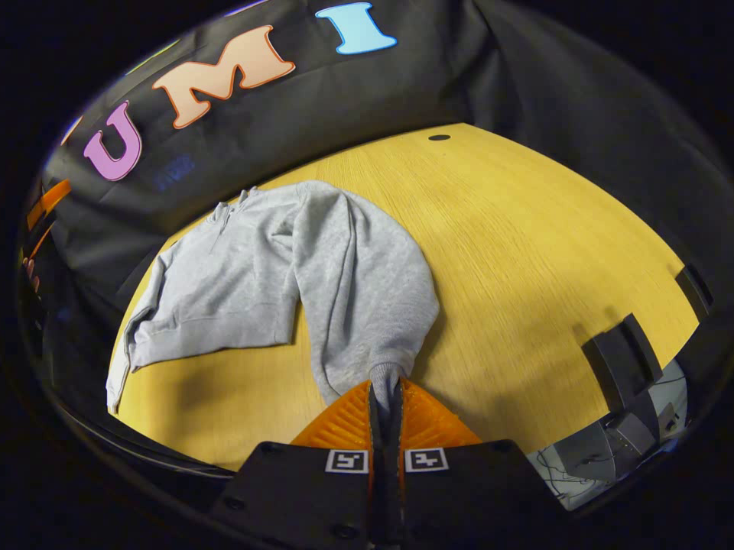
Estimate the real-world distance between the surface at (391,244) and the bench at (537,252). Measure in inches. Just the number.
6.2
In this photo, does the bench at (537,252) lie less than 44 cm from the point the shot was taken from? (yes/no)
yes
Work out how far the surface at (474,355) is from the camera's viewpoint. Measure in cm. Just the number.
16.8
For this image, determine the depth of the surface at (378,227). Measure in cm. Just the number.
28.6
